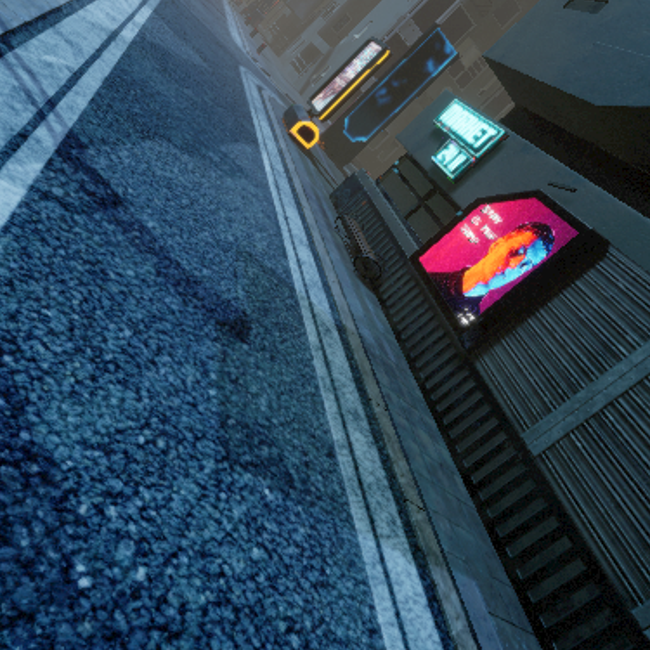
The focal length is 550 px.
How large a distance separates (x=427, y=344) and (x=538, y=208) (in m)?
2.52

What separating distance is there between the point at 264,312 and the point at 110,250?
1.68 meters

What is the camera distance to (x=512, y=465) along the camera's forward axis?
589 centimetres

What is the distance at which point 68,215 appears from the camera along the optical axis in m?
3.77

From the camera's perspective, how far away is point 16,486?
2.24 meters

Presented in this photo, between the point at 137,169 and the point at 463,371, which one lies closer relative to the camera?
the point at 137,169

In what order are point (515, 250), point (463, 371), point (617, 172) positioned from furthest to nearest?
1. point (617, 172)
2. point (515, 250)
3. point (463, 371)

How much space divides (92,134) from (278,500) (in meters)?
3.60

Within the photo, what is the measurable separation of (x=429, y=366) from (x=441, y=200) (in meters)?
3.99

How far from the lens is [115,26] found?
8.18 m

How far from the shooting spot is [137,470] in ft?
9.04

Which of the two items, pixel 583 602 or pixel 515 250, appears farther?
pixel 515 250

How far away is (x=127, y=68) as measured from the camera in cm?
719

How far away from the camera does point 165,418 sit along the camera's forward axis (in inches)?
124

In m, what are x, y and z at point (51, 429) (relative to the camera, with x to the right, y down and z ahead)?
(-1.18, 0.44, 2.53)

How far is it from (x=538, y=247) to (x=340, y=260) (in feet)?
10.2

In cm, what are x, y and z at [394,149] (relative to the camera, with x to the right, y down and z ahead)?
(392, -978, 2995)

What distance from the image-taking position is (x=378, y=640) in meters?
3.30

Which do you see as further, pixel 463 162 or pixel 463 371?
pixel 463 162

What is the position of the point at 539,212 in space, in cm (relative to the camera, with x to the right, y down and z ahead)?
(308, -162, 764)

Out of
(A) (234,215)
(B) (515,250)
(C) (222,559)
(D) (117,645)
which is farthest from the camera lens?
(B) (515,250)

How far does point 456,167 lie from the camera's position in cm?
950

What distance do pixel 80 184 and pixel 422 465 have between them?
13.0 feet
